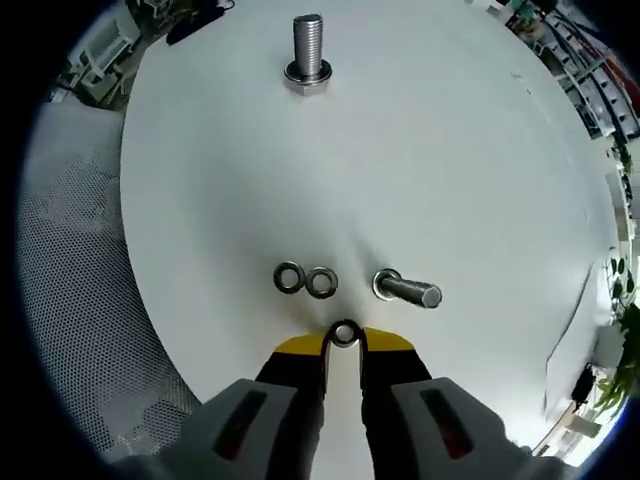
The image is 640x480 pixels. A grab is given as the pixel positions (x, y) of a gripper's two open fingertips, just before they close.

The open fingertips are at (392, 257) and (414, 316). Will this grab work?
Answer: Yes

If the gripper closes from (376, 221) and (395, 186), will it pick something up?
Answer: No

